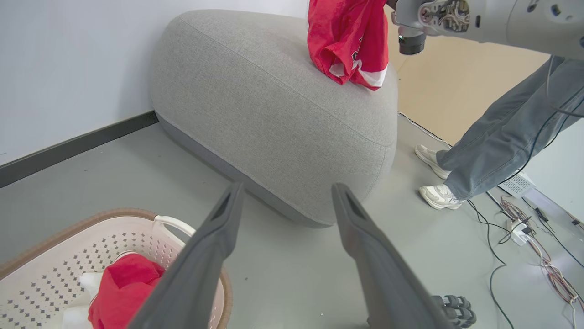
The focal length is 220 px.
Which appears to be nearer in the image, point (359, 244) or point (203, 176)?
point (359, 244)

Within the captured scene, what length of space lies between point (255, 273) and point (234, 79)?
0.391 metres

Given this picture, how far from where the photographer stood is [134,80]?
50.3cm

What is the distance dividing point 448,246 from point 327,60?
2.658 feet

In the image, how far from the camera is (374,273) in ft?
0.226

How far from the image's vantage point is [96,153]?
0.496 meters

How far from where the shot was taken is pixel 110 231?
29.7cm

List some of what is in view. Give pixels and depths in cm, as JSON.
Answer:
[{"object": "seat", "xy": [273, 104], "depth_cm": 40.8}, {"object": "dark skirting", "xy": [77, 146], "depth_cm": 46.7}, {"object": "white wall", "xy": [68, 68], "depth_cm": 37.3}]

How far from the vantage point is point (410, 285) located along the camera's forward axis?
0.062 meters

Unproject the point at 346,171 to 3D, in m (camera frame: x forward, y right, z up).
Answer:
(0.414, 0.103, -0.027)

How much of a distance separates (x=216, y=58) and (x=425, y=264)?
2.663 ft

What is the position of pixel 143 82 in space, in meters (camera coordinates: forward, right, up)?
(0.529, -0.353, 0.177)

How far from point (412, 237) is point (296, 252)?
454 millimetres

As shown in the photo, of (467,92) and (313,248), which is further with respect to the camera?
(467,92)

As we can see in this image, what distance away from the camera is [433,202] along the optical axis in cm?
92.6

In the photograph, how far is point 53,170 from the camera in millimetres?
428

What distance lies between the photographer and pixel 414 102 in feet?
5.189

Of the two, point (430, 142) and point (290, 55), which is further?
point (430, 142)
